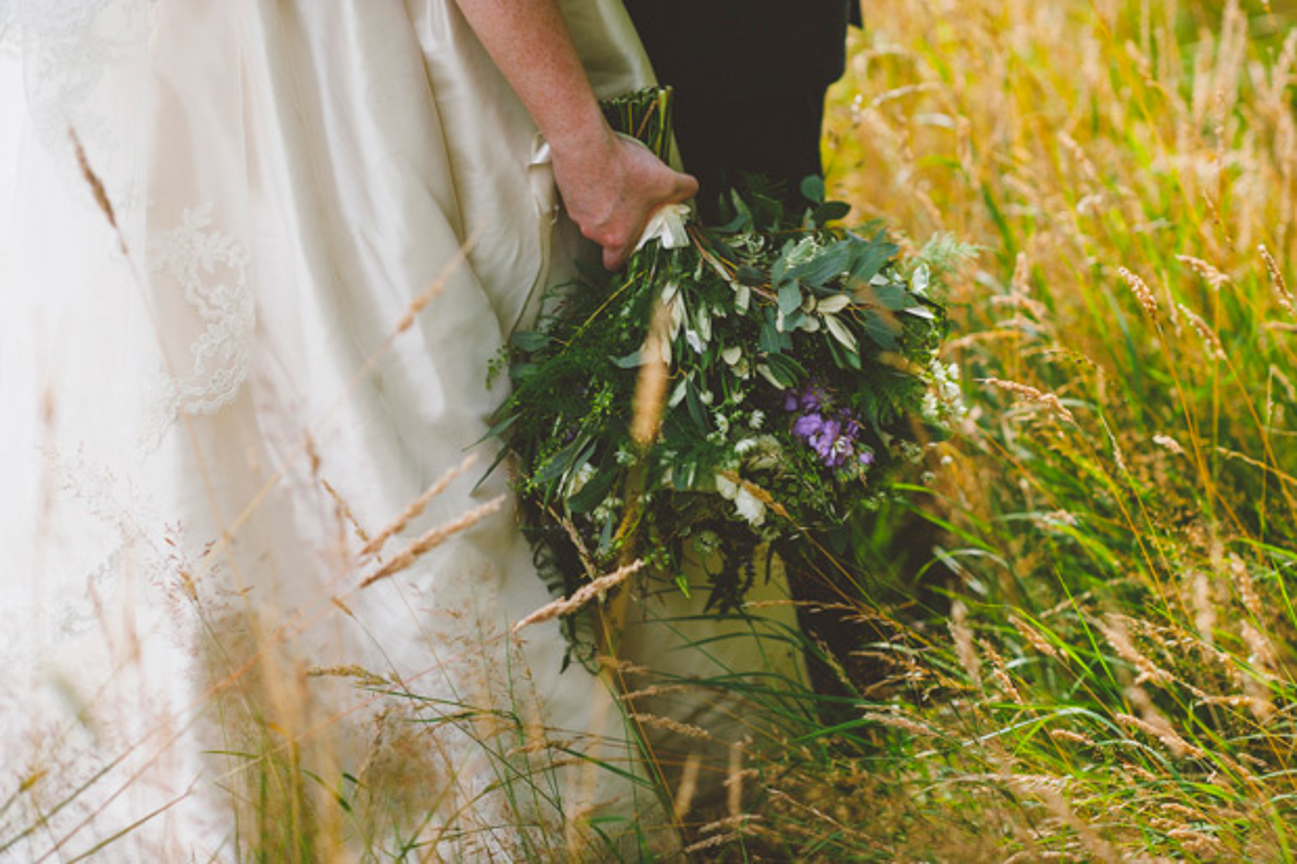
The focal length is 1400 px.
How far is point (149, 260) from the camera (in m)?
0.840
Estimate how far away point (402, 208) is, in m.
0.862
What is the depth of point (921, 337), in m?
0.860
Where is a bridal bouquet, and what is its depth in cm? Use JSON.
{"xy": [729, 385], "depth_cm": 85.4}
